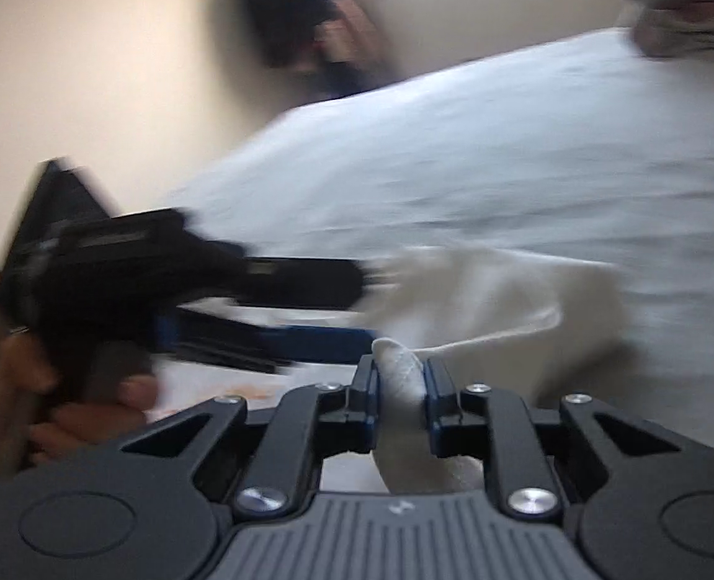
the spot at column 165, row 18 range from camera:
1.94 m
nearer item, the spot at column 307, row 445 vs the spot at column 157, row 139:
the spot at column 307, row 445
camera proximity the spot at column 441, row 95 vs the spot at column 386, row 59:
the spot at column 441, row 95
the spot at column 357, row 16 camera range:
2.24 m
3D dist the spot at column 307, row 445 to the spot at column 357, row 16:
2.65 m
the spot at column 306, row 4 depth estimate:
2.08 m
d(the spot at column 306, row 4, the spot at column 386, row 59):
0.58 m
